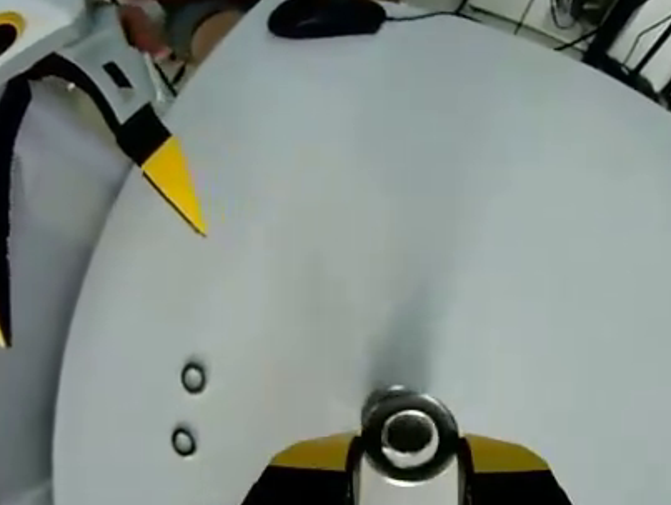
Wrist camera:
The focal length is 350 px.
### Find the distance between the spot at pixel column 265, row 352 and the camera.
198 mm

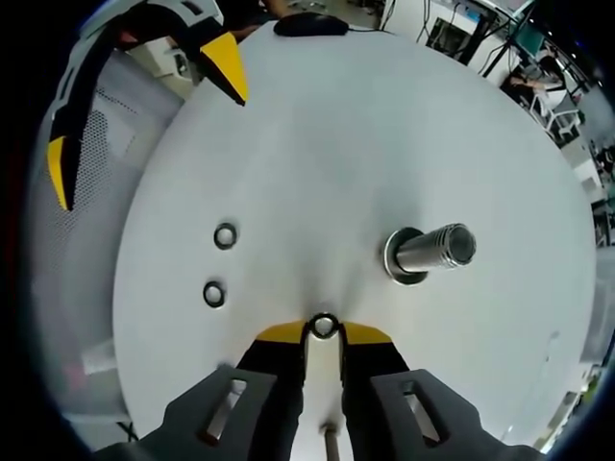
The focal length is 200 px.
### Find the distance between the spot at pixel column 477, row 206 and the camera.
141 mm

